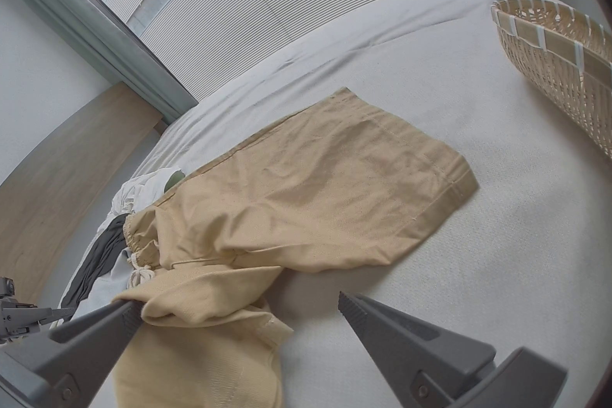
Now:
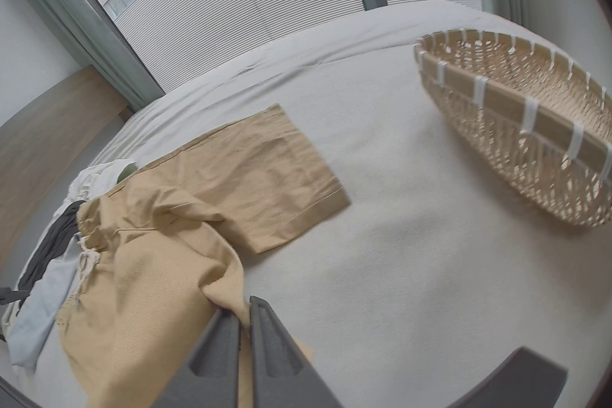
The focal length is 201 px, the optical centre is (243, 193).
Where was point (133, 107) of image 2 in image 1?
[168, 119]
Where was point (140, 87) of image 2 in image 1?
[173, 98]
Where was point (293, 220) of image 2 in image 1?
[422, 213]
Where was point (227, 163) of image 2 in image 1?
[304, 156]
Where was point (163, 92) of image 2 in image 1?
[196, 101]
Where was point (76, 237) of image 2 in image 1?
[124, 254]
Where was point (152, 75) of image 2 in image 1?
[183, 85]
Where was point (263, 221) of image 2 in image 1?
[380, 219]
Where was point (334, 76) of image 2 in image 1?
[397, 54]
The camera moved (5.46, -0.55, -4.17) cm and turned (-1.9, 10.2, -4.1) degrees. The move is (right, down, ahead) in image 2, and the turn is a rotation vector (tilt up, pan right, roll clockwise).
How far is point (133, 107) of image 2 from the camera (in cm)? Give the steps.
Match in image 1: (168, 119)
Lens distortion: too large to triangulate
Estimated depth ~ 122.1 cm
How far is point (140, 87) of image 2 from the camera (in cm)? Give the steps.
Match in image 1: (173, 98)
Lens distortion: too large to triangulate
Estimated depth ~ 111.3 cm
